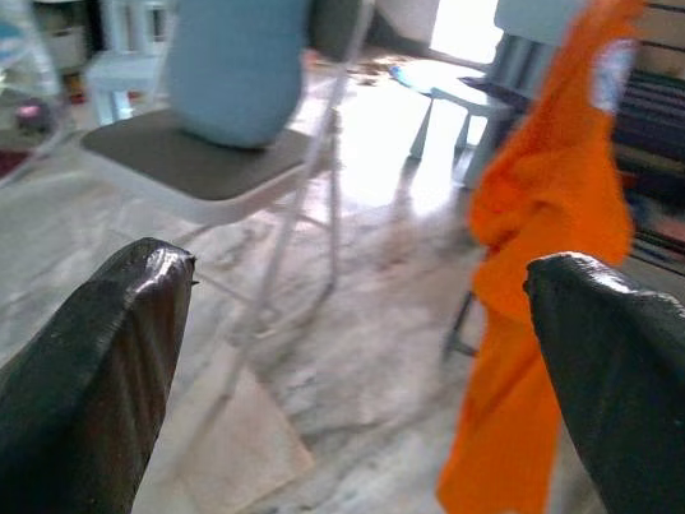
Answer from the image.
I'd like the distance from the camera to the surface at column 341, row 375. Answer in centimeters. Round it. -> The surface at column 341, row 375 appears at a camera distance of 108 cm.
What is the distance between the camera and the surface at column 360, row 14? Answer in centimeters. Round it. -> The surface at column 360, row 14 appears at a camera distance of 87 cm.
Pick the nearer of the orange shirt at column 540, row 236 and the surface at column 203, row 208. -> Weighing the orange shirt at column 540, row 236 against the surface at column 203, row 208 for camera distance, the nearer is the orange shirt at column 540, row 236.
How far do you reckon the surface at column 262, row 366 is from the orange shirt at column 540, row 236? Answer in centimeters. Round it. -> Between the surface at column 262, row 366 and the orange shirt at column 540, row 236, the distance is 73 cm.
